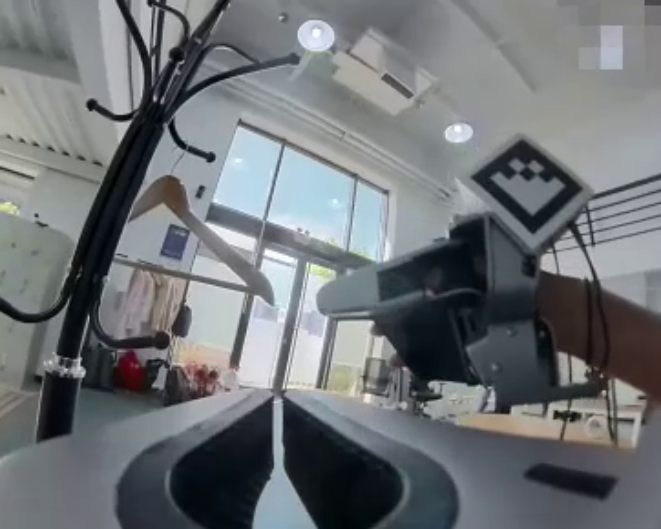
What is the depth value of point x=369, y=227? Reply in plain English.
=> About 5.48 m.
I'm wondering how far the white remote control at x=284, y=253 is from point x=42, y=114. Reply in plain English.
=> There isn't a white remote control in this view.
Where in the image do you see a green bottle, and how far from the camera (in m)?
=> I don't see the green bottle anywhere in the frame.
Can you see the rack?
=> yes
Determine whether point x=324, y=170 is positioned farther from the camera than point x=358, y=88.
=> yes
